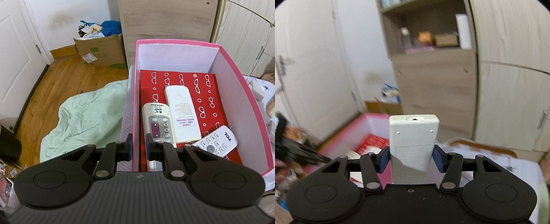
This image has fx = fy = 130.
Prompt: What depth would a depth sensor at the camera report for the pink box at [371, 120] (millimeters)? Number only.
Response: 447

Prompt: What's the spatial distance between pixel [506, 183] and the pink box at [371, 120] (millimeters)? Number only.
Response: 445

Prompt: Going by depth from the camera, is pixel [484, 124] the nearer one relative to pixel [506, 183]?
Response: No

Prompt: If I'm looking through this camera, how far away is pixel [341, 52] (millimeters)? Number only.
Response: 1156

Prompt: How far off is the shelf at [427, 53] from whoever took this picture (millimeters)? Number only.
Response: 551

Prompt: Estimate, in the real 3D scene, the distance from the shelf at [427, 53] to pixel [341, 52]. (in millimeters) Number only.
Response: 1142

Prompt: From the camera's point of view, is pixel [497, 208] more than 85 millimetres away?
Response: No

